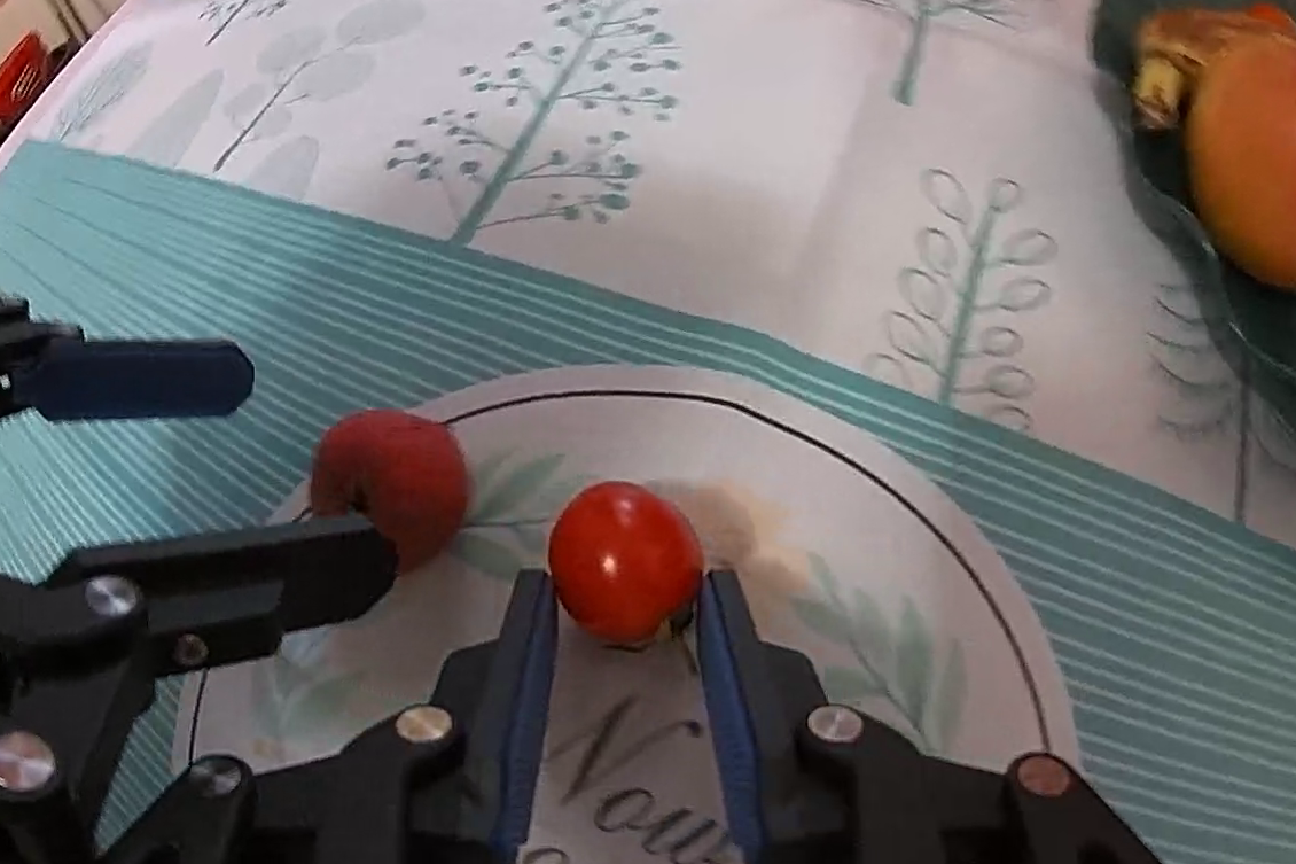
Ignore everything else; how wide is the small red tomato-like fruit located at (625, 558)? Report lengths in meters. about 0.026 meters
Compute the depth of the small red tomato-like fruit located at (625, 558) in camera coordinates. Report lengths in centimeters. about 11.0 centimeters
